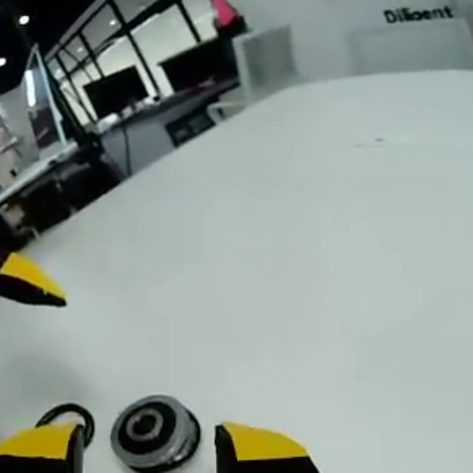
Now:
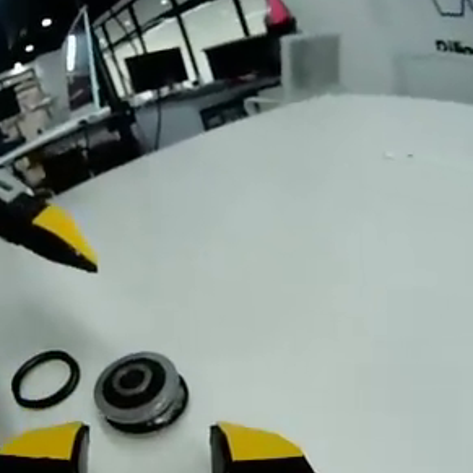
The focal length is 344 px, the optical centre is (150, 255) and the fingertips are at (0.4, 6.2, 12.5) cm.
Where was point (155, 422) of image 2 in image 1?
[173, 460]
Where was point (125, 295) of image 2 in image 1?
[115, 327]
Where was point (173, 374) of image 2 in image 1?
[182, 412]
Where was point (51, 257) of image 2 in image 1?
[25, 301]
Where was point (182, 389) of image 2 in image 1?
[193, 423]
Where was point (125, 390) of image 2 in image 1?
[140, 436]
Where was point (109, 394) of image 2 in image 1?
[125, 441]
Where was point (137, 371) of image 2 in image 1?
[148, 416]
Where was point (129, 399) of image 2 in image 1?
[144, 444]
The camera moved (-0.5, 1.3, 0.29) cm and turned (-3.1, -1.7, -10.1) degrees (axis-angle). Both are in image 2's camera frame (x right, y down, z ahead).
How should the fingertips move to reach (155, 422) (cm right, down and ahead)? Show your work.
Match in image 1: (173, 460)
Lens distortion: too large to triangulate
Estimated depth ≈ 14.3 cm
Right of the camera ≈ 0.2 cm
Down from the camera ≈ 7.6 cm
From the fingertips = (right, down, depth) - fingertips = (0.2, 7.6, 14.3) - (0.4, 6.2, 12.5) = (-0.2, 1.4, 1.8) cm
Between the fingers? no
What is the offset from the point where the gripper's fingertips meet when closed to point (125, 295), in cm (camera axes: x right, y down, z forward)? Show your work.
Match in image 1: (115, 327)
Lens distortion: too large to triangulate
Estimated depth ≈ 25.9 cm
Right of the camera = (x - centre x) * depth / focal length = (125 - 150) * 25.9 / 344 = -1.9 cm
Down from the camera = (y - centre y) * depth / focal length = (295 - 255) * 25.9 / 344 = 3.0 cm
From the fingertips = (right, down, depth) - fingertips = (-1.9, 3.0, 25.9) - (0.4, 6.2, 12.5) = (-2.3, -3.2, 13.4) cm
Between the fingers? no
